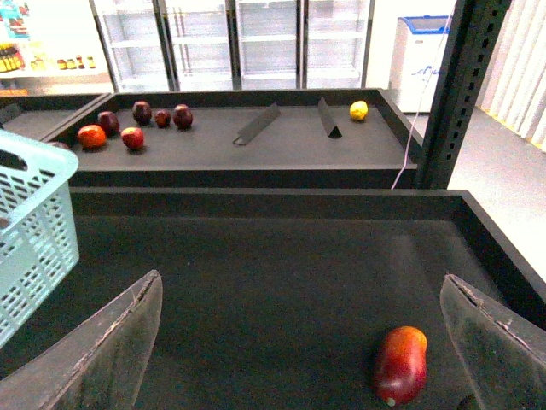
Suppose someone exchanges the positions of the yellow fruit @ 359,108 and the apple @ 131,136; where would the apple sit relative to the yellow fruit @ 359,108 in the photo, right or left? right
A card covers exactly one half of the image, right or left. Which half must it be if the part of the basket @ 38,243 is hidden? left
If the image centre were the origin and the x-axis pointed left, would the yellow fruit @ 359,108's x value be negative or positive? negative
Which way, right or left, should you tell someone standing behind the camera and facing the same way to turn so the apple is straight ahead? left
